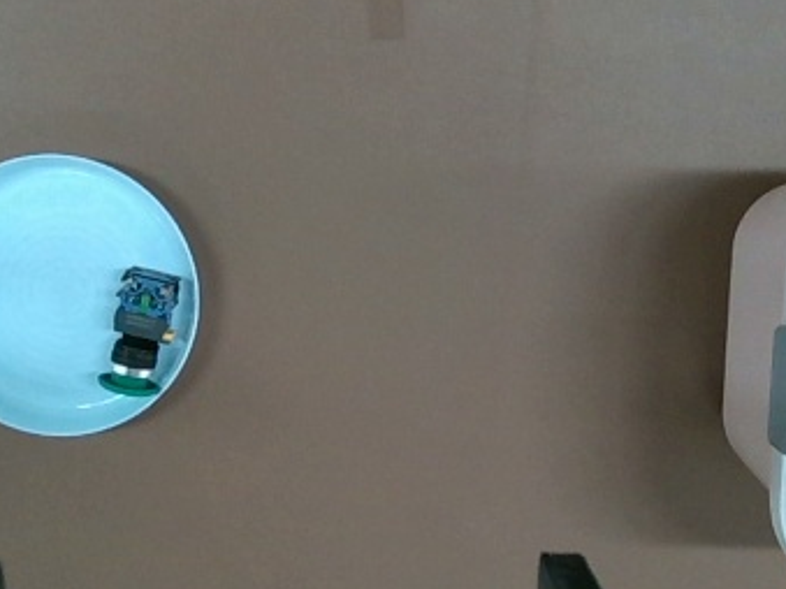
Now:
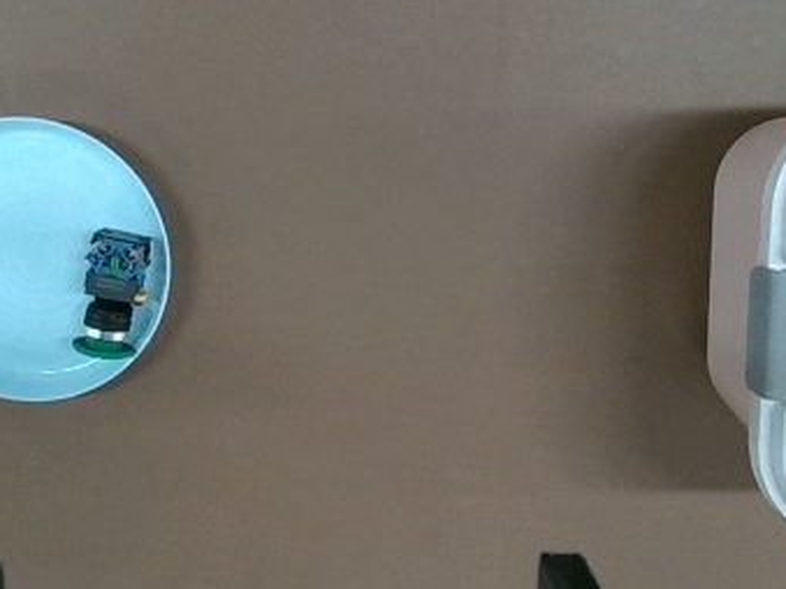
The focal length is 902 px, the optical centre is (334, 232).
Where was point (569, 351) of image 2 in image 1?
[587, 402]
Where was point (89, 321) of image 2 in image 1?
[116, 357]
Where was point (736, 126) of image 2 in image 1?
[754, 188]
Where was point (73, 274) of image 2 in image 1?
[102, 311]
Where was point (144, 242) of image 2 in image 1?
[174, 281]
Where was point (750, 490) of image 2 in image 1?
[765, 547]
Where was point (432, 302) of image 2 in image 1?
[454, 350]
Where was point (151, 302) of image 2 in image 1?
[178, 341]
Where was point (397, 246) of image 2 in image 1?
[422, 294]
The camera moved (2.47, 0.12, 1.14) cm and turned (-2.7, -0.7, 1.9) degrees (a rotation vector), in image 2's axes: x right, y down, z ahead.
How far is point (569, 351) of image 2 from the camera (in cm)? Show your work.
In image 1: (587, 402)
Lens distortion: small
Corrected for the turn = (587, 402) rotated by (2.7, 0.7, -1.9) degrees = (602, 350)
Parallax in x = 602 - 569 = 33 px
Pixels from centre = 602 - 334 = 268 px
Depth = (focal length * move right - pixels from centre * move ahead) / parallax = (902 * 2.47 - 268 * 1.14) / 33 = (2227.94 - 305.52) / 33 = 1922.42 / 33 = 58.3 cm
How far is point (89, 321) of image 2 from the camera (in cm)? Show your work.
In image 1: (116, 357)
Lens distortion: small
Corrected for the turn = (116, 357) rotated by (2.7, 0.7, -1.9) degrees = (132, 321)
Parallax in x = 132 - 89 = 43 px
Pixels from centre = 132 - 334 = -202 px
Depth = (focal length * move right - pixels from centre * move ahead) / parallax = (902 * 2.47 - (-202) * 1.14) / 43 = (2227.94 - (-230.28)) / 43 = 2458.22 / 43 = 57.2 cm
